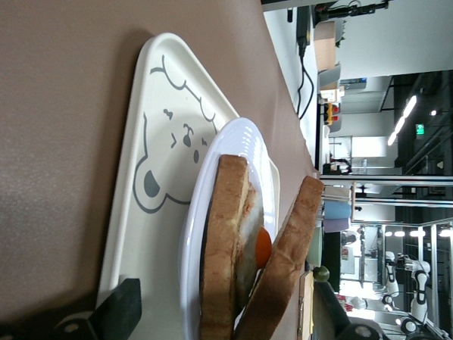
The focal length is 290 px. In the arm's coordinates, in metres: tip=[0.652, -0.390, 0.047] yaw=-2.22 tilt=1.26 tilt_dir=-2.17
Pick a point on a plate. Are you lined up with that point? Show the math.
Plate: at (239, 138)
Where the gripper would land, going straight down: (202, 293)
Error right in the image ~ 0.073 m
Error up in the image ~ 0.097 m
Image right, in the arm's axes = (cos(yaw), sin(yaw)) = (cos(-2.22), sin(-2.22)) = (-0.605, -0.797)
Image up, in the arm's axes = (-sin(yaw), cos(yaw)) = (0.797, -0.605)
Move = error right * image right + error up * image up = 0.073 * (-0.605, -0.797) + 0.097 * (0.797, -0.605) = (0.033, -0.117) m
Target = tip + move = (0.652, -0.390) + (0.033, -0.117) = (0.685, -0.507) m
Distance to move = sqrt(0.033**2 + (-0.117)**2) = 0.122 m
Lined up (within 0.02 m)? 0.122 >= 0.02, so no
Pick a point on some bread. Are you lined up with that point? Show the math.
Bread: at (271, 294)
Where the gripper would land, going straight down: (202, 293)
Error right in the image ~ 0.012 m
Error up in the image ~ -0.002 m
Image right, in the arm's axes = (cos(yaw), sin(yaw)) = (cos(-2.22), sin(-2.22)) = (-0.605, -0.797)
Image up, in the arm's axes = (-sin(yaw), cos(yaw)) = (0.797, -0.605)
Move = error right * image right + error up * image up = 0.012 * (-0.605, -0.797) + (-0.002) * (0.797, -0.605) = (-0.009, -0.008) m
Target = tip + move = (0.652, -0.390) + (-0.009, -0.008) = (0.643, -0.398) m
Distance to move = sqrt((-0.009)**2 + (-0.008)**2) = 0.012 m
Lined up (within 0.02 m)? 0.012 < 0.02, so yes
